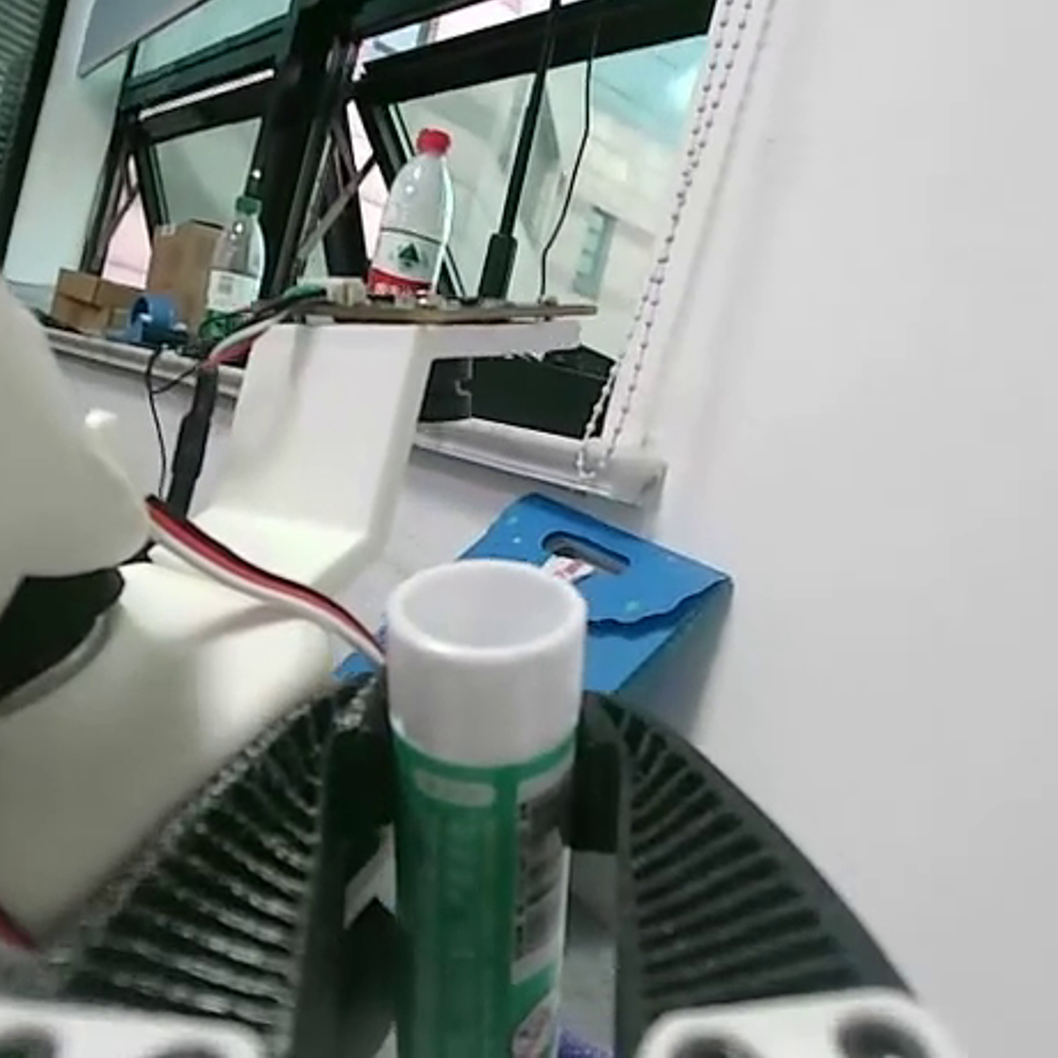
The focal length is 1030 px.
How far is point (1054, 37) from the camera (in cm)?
53.8
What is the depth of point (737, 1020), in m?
0.072
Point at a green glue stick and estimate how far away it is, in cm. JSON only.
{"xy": [477, 877], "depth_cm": 11.8}
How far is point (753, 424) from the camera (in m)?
0.615
